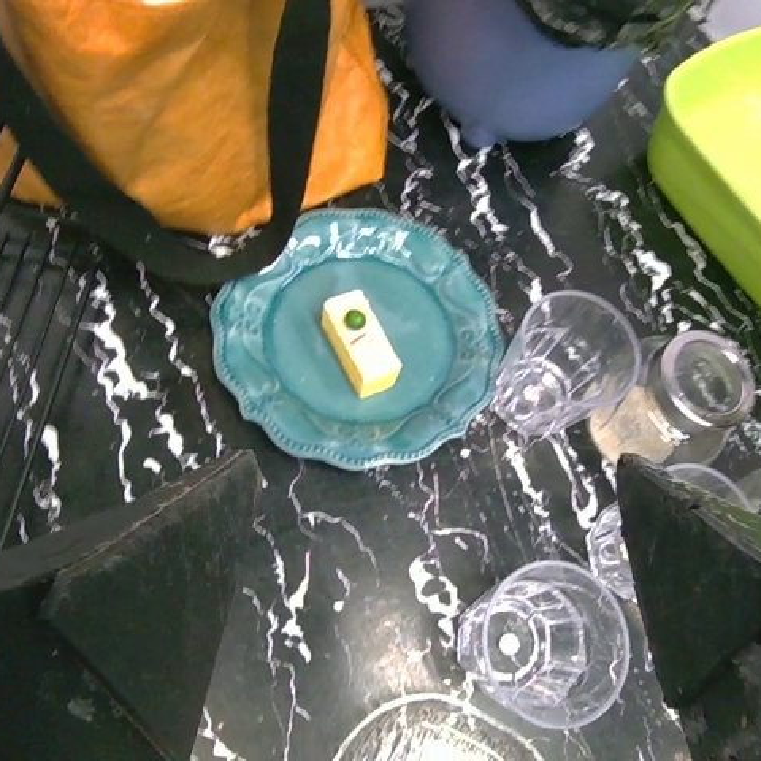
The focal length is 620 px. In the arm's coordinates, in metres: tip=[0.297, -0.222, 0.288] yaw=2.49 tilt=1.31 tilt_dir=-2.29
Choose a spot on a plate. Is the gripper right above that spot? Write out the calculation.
Plate: at (275, 360)
Where the gripper would land: (334, 592)
Error right in the image ≈ -0.056 m
Error up in the image ≈ 0.152 m
Image right, in the arm's axes = (cos(yaw), sin(yaw)) = (cos(2.49), sin(2.49)) = (-0.795, 0.606)
Image up, in the arm's axes = (-sin(yaw), cos(yaw)) = (-0.606, -0.795)
Move = error right * image right + error up * image up = -0.056 * (-0.795, 0.606) + 0.152 * (-0.606, -0.795) = (-0.048, -0.155) m
Goal = tip + move = (0.297, -0.222) + (-0.048, -0.155) = (0.249, -0.377) m
Distance to move = sqrt((-0.048)^2 + (-0.155)^2) = 0.162 m
Lined up (within 0.02 m)? 0.162 >= 0.02, so no
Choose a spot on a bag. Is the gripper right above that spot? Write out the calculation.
Bag: at (156, 114)
Where the gripper would land: (334, 592)
Error right in the image ≈ -0.119 m
Error up in the image ≈ 0.200 m
Image right, in the arm's axes = (cos(yaw), sin(yaw)) = (cos(2.49), sin(2.49)) = (-0.795, 0.606)
Image up, in the arm's axes = (-sin(yaw), cos(yaw)) = (-0.606, -0.795)
Move = error right * image right + error up * image up = -0.119 * (-0.795, 0.606) + 0.200 * (-0.606, -0.795) = (-0.027, -0.231) m
Goal = tip + move = (0.297, -0.222) + (-0.027, -0.231) = (0.270, -0.453) m
Distance to move = sqrt((-0.027)^2 + (-0.231)^2) = 0.233 m
Lined up (within 0.02 m)? 0.233 >= 0.02, so no
